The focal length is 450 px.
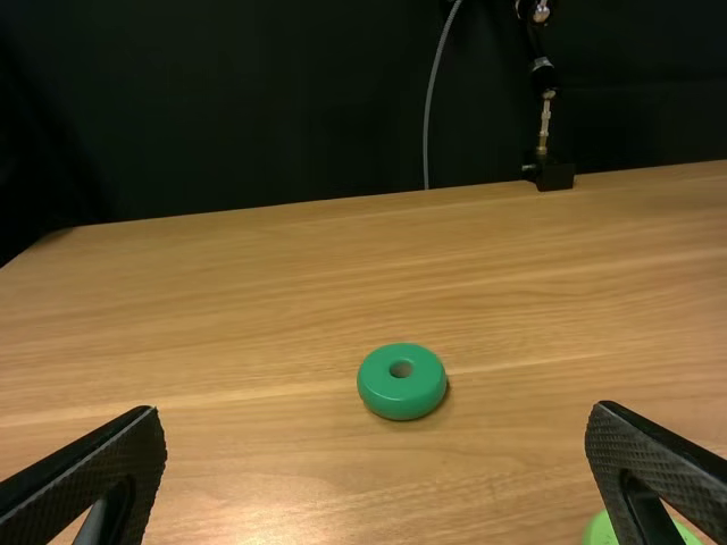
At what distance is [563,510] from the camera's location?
0.719 feet

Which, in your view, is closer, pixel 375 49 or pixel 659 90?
pixel 375 49

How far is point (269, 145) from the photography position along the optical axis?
662 millimetres

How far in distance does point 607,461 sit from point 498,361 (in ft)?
0.81

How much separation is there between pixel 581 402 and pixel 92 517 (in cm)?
27.9

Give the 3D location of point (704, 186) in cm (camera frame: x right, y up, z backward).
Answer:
(41.9, 10.4, -54.6)

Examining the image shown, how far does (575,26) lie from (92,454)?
751mm

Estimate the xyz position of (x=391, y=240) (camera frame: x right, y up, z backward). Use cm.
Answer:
(2.6, 3.3, -48.8)

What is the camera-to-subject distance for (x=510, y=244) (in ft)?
1.50

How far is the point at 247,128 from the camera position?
0.65m

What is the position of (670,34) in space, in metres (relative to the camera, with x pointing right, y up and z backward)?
(0.438, 0.341, -0.635)

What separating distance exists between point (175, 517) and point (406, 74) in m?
0.59

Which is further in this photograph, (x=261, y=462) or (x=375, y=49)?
(x=375, y=49)

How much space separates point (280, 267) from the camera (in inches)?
17.99

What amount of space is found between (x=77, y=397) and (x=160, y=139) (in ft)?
1.46

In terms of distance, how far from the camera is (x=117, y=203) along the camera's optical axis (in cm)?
68.7

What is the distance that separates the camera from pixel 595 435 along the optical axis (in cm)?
7.8

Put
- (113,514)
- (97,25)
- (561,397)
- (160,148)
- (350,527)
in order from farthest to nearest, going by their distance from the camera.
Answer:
(160,148)
(97,25)
(561,397)
(350,527)
(113,514)

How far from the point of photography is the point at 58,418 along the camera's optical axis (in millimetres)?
300

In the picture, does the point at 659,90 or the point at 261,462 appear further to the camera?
the point at 659,90

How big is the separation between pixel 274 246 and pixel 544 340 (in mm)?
299

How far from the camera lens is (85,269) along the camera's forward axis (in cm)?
48.7

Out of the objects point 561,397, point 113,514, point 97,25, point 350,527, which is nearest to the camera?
point 113,514
